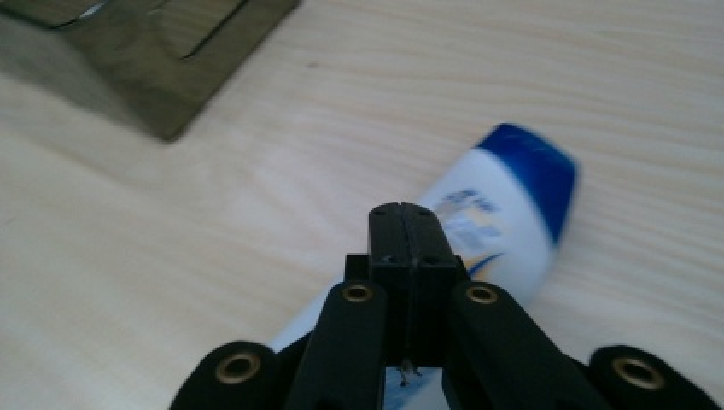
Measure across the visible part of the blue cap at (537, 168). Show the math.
Real size ≈ 4.3 cm
Edge pixels: (504, 126), (568, 208)
Apparent size = √((568 - 504)² + (208 - 126)²) = 104 px
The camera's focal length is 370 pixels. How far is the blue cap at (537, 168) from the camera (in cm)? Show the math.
Depth = focal length × real size / apparent size = 370 × 4.3 / 104 = 15.3 cm
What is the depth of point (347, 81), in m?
0.226
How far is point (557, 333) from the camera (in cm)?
14.5
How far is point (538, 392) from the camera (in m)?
0.048
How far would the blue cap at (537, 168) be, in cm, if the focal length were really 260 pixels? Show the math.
Depth = focal length × real size / apparent size = 260 × 4.3 / 104 = 10.8 cm
